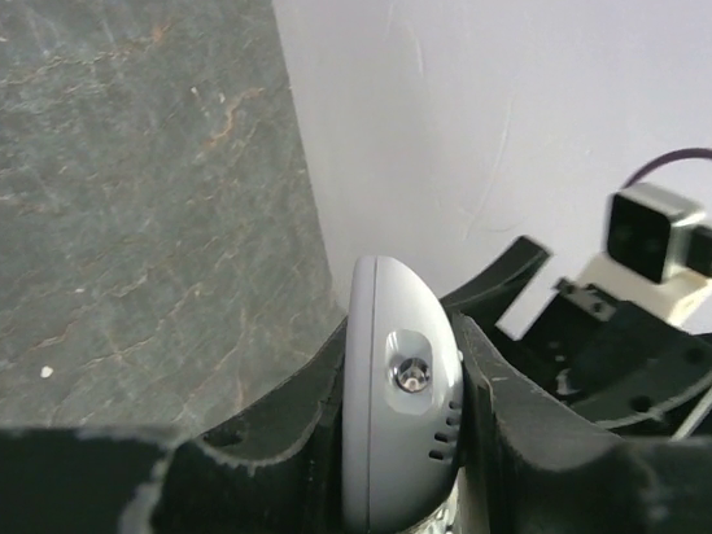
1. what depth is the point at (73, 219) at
I'd say 376 mm.
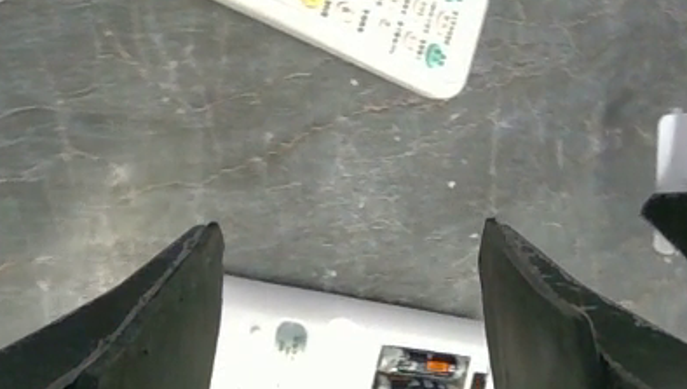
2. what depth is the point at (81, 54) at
I'd say 221 mm.
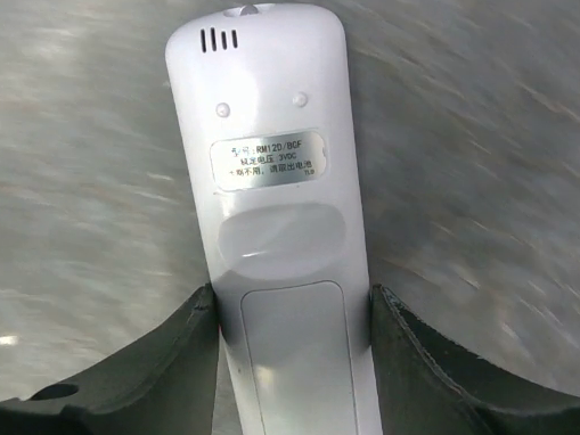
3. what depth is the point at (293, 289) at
I'd say 132 mm.
